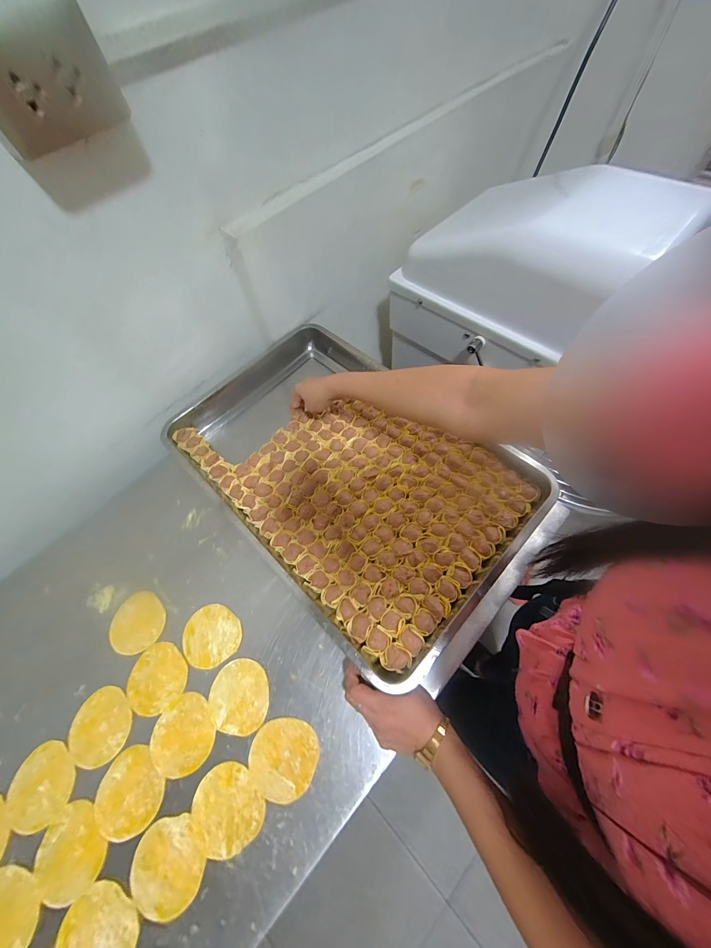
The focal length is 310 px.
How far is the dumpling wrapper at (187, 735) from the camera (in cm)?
41.1
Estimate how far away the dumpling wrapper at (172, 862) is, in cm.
35.6
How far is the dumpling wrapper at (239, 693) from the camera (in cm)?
42.5
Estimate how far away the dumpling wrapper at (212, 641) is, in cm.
46.3
